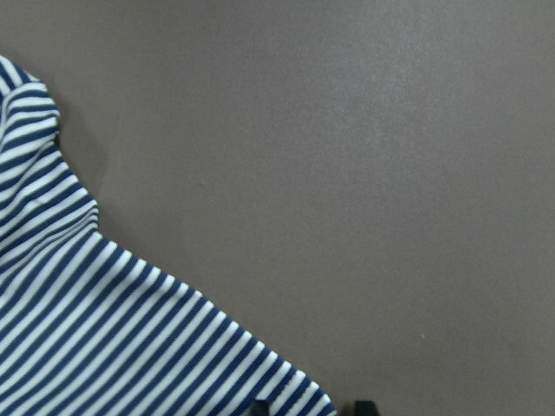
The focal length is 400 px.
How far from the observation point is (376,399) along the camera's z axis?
0.510 ft

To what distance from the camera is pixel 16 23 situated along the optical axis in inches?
6.64

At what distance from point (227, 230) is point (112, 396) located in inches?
2.94

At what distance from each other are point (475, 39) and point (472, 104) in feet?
0.096

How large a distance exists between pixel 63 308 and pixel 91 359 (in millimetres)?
22

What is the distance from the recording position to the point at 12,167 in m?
0.147

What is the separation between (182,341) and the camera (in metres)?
0.152

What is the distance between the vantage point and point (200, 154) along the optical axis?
0.164 meters

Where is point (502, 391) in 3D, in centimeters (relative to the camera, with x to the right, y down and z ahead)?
(8.8, 7.2, 15.7)

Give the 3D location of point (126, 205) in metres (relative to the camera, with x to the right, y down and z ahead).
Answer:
(-0.061, 0.000, 0.162)

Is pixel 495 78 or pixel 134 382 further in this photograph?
pixel 495 78

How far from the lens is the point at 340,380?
6.13 inches

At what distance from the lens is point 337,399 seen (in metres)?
0.155

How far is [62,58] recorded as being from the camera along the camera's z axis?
0.168 meters

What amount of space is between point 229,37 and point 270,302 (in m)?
0.112

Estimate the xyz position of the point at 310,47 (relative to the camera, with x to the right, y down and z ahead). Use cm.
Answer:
(1.4, -6.8, 17.0)

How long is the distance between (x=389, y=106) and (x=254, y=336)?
0.109 m

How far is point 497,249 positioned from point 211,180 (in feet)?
0.392

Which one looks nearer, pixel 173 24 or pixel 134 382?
pixel 134 382

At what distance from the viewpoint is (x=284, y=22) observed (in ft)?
0.561
